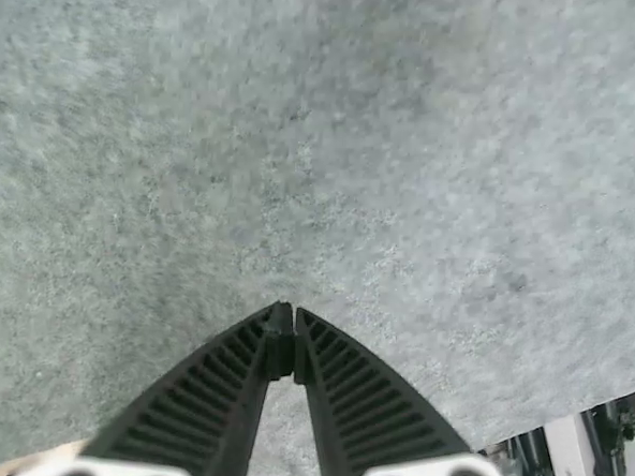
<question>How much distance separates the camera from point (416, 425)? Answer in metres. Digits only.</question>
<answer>0.088</answer>
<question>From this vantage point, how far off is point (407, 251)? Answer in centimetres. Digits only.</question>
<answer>29.1</answer>
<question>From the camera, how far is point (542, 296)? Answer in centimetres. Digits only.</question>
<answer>30.9</answer>
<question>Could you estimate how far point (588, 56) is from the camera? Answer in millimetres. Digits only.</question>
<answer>295</answer>
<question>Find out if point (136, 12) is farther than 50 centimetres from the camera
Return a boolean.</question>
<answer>False</answer>
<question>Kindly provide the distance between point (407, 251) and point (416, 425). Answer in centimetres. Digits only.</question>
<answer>20.8</answer>
